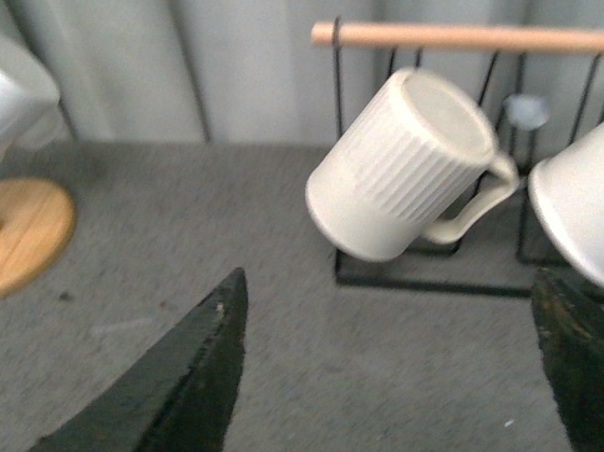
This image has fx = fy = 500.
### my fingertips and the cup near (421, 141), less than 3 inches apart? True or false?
false

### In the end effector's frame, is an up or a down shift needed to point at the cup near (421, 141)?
down

